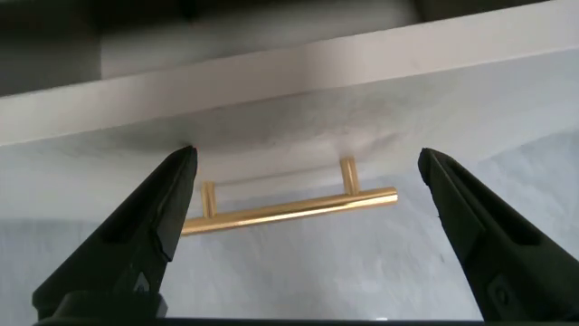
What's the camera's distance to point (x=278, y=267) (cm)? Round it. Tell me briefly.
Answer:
Point (x=278, y=267) appears at a camera distance of 64 centimeters.
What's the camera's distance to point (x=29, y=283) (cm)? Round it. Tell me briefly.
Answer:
Seen from the camera, point (x=29, y=283) lies at a depth of 68 centimeters.
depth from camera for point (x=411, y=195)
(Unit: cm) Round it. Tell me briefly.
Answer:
The camera is separated from point (x=411, y=195) by 66 centimeters.
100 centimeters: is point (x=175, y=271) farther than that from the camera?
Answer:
nope
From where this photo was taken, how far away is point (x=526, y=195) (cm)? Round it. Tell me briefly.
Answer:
From the viewpoint of this photo, point (x=526, y=195) is 65 centimeters away.
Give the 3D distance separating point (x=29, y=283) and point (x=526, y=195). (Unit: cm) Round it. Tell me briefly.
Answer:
Taking depth into account, point (x=29, y=283) and point (x=526, y=195) are 115 centimeters apart.
